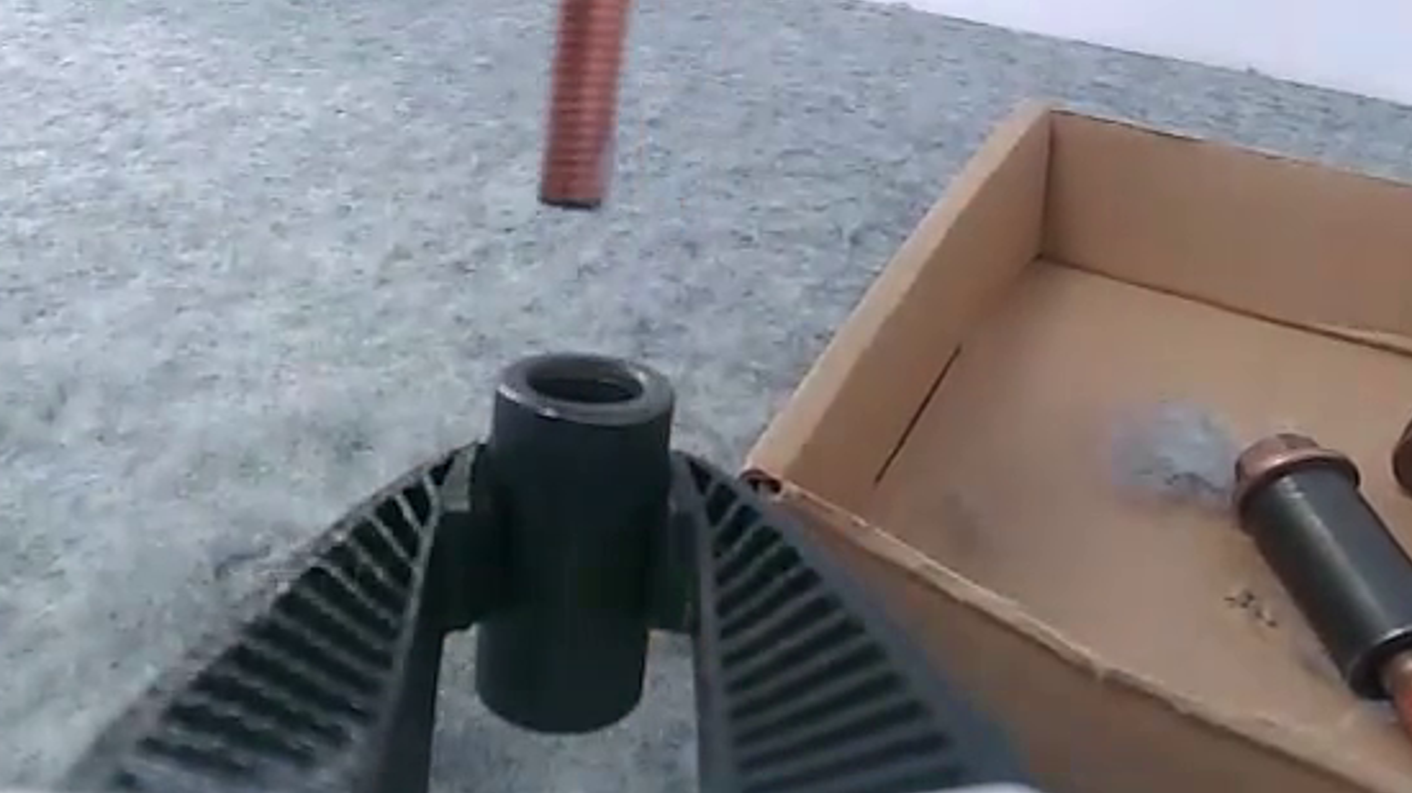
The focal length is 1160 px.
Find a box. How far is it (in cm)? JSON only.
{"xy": [928, 391], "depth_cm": 23.1}
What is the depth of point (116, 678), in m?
0.19
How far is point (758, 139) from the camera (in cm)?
33.4
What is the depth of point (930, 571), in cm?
14.5
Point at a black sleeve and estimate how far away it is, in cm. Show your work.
Pixel: (576, 524)
Opposite edges: (576, 355), (576, 732)
Size in pixels = 732 - 355 = 377 px
Actual size ≈ 3.7 cm
Distance from the camera = focal length · actual size / size in pixels = 1160 · 3.7 / 377 = 11.4 cm
